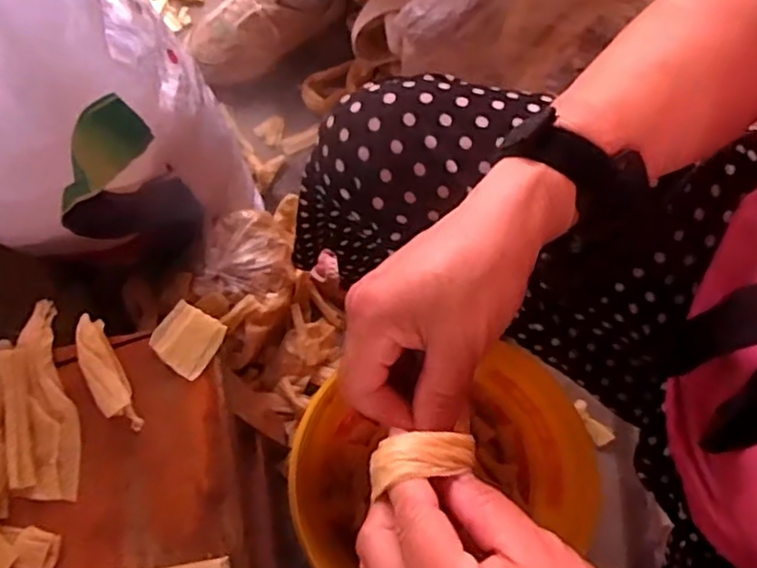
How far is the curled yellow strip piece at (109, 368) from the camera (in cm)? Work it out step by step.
Edges: (83, 313), (135, 431)
Real span ~ 7.4 cm
Span in pixels = sqrt((135 - 83)**2 + (431 - 313)**2) = 129 px
Focal length ~ 660 px
Distance from the camera = focal length * real span / span in pixels = 660 * 7.4 / 129 = 37.9 cm
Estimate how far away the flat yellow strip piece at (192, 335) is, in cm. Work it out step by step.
Edges: (208, 314), (169, 367)
Real span ~ 3.8 cm
Span in pixels = sqrt((208 - 169)**2 + (367 - 314)**2) = 66 px
Distance from the camera = focal length * real span / span in pixels = 660 * 3.8 / 66 = 38.0 cm
